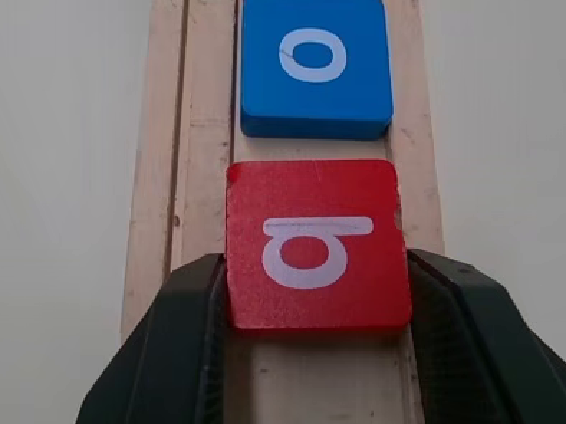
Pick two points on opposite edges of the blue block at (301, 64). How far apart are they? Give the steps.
True size ≈ 3.0 cm
Opposite edges: (242, 63), (388, 67)
Apparent size = √((388 - 242)² + (67 - 63)²) = 146 px
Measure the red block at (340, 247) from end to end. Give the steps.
True size ≈ 3.0 cm
Opposite edges: (226, 247), (404, 247)
Apparent size = 404 - 226 = 178 px
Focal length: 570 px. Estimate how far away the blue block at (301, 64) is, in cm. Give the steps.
Depth = focal length × true size / apparent size = 570 × 3.0 / 146 = 11.7 cm
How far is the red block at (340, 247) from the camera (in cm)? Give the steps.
Depth = focal length × true size / apparent size = 570 × 3.0 / 178 = 9.6 cm
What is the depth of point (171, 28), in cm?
12.2
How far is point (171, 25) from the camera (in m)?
0.12
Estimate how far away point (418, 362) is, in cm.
9.2
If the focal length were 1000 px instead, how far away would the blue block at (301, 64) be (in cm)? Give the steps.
Depth = focal length × true size / apparent size = 1000 × 3.0 / 146 = 20.5 cm
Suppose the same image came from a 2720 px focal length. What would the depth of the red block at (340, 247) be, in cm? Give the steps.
Depth = focal length × true size / apparent size = 2720 × 3.0 / 178 = 45.8 cm
